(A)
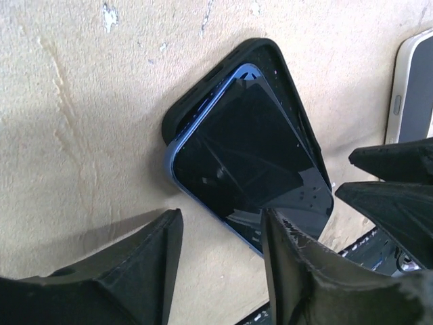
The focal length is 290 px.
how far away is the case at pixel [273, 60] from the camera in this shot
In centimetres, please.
14.8 cm
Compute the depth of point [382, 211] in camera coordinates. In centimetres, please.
17.3 cm
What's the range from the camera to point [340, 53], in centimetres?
19.1 cm
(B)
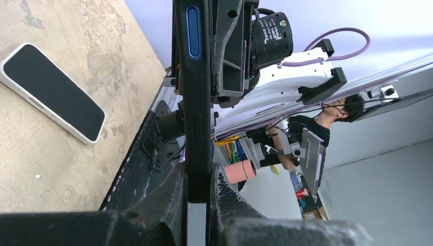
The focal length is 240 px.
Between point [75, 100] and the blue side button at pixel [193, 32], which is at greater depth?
Point [75, 100]
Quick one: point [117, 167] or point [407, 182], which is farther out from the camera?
Point [407, 182]
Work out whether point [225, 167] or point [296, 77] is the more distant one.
Point [225, 167]
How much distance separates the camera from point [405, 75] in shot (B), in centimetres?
74.3 cm
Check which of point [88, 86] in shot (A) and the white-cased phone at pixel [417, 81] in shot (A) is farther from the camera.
The white-cased phone at pixel [417, 81] in shot (A)
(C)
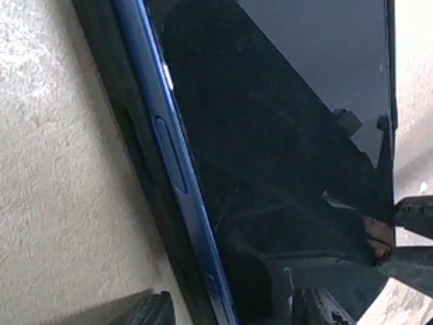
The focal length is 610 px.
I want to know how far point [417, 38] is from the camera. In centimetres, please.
18.3 cm
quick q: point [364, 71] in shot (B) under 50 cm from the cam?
No
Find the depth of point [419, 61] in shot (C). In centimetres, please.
18.9 cm
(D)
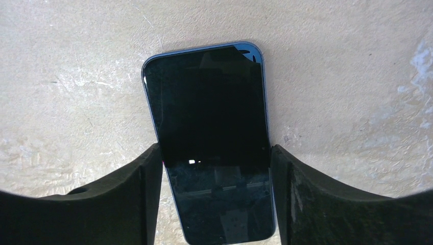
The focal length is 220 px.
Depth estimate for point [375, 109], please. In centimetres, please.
14.1 cm
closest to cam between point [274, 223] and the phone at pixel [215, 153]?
The phone at pixel [215, 153]
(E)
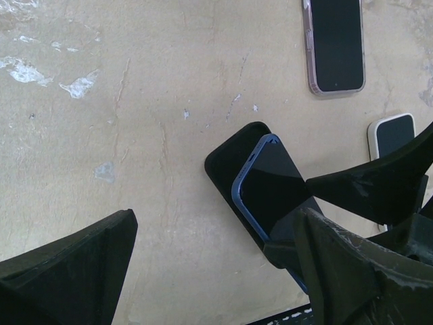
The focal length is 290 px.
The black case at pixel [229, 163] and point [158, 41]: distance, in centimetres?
12.3 cm
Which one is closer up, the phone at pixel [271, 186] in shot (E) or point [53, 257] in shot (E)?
Point [53, 257] in shot (E)
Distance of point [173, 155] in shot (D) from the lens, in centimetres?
14.8 cm
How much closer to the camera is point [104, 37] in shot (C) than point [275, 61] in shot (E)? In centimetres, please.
18.5 cm
